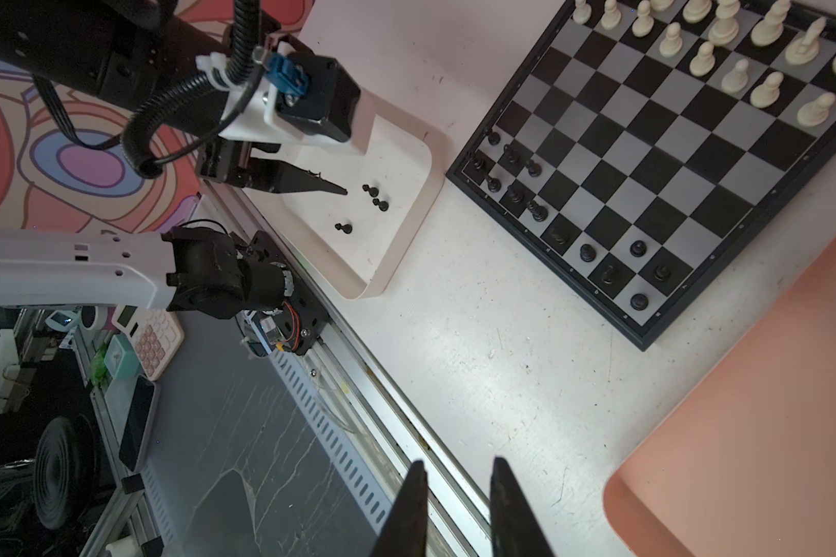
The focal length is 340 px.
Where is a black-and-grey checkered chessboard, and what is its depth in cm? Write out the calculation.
Location: (672, 166)
Edge pixels: (565, 3), (786, 200)
Apparent size = sqrt((786 - 565)^2 + (200 - 3)^2) = 296 px
Physical size ≈ 24.9 cm
Depth = focal length * physical size / apparent size = 340 * 24.9 / 296 = 28.6 cm
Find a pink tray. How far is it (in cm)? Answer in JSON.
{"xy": [795, 482], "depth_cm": 23.8}
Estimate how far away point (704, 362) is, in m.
0.270
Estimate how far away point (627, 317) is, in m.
0.280
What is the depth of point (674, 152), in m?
0.276
